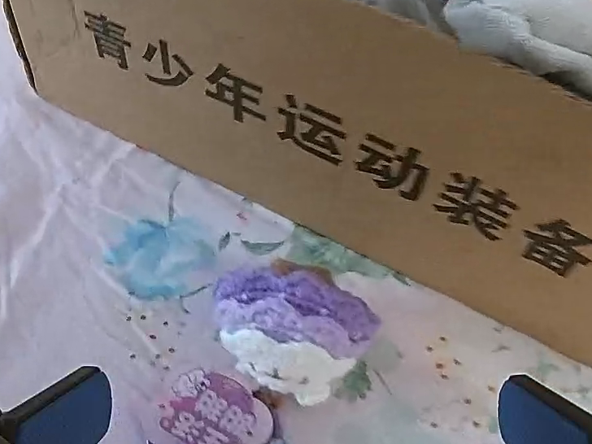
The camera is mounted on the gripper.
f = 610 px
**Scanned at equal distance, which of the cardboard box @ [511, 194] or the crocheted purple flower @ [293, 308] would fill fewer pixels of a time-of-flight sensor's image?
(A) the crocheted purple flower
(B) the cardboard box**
A

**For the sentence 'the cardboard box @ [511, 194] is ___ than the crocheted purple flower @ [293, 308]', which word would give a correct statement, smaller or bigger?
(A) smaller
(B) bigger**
B

